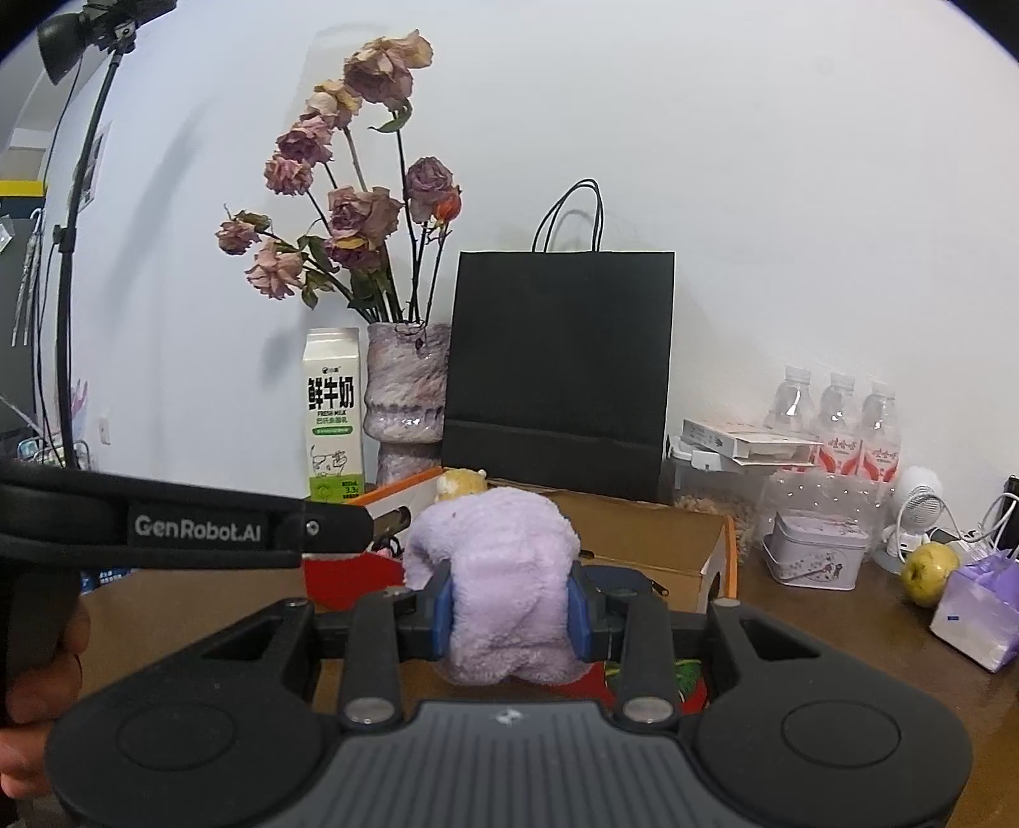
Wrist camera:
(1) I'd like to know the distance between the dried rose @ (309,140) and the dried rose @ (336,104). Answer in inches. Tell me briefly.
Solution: Just about 3.4 inches.
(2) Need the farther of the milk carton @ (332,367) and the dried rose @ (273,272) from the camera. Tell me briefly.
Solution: the milk carton
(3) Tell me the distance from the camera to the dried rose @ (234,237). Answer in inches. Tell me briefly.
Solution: Estimated at 20.3 inches.
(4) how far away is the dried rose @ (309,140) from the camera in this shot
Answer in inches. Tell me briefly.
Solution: Maybe 14.9 inches.
